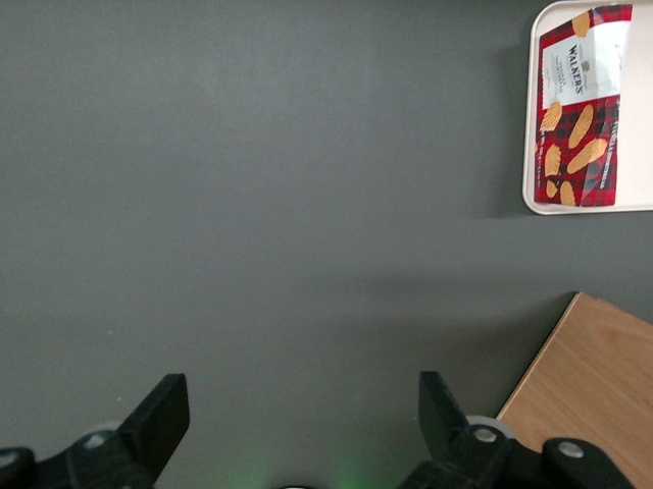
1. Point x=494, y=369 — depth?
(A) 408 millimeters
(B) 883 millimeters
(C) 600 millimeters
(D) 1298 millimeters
C
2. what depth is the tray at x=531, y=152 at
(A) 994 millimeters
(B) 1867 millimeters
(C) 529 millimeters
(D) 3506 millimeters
C
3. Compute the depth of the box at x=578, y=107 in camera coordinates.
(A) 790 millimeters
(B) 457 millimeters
B
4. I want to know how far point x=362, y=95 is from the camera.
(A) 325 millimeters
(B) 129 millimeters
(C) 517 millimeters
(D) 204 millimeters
C
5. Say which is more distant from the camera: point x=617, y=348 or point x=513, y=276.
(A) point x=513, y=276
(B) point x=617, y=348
A
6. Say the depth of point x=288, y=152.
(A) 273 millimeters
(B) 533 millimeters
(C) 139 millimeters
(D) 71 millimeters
B
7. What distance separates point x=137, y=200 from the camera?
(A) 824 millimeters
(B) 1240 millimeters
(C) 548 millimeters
C
